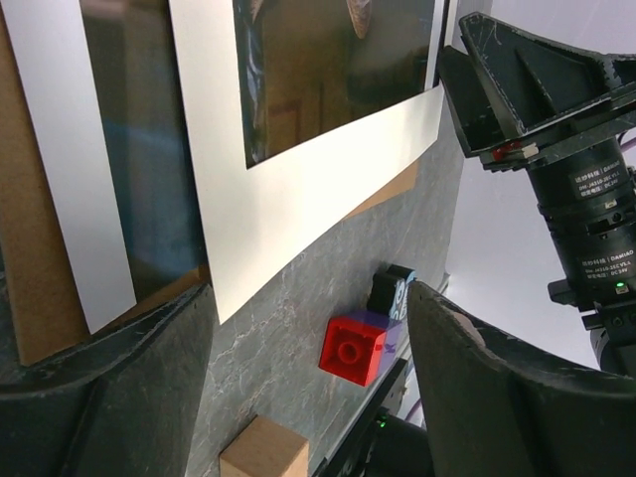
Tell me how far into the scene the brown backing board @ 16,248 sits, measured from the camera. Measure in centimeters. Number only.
9.2
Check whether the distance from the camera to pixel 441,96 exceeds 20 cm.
yes
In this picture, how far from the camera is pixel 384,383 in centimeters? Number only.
42.6
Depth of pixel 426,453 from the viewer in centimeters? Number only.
35.9
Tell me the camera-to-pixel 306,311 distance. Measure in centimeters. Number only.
23.4
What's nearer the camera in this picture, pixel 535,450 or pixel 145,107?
pixel 535,450
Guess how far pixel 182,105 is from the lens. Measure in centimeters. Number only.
12.3
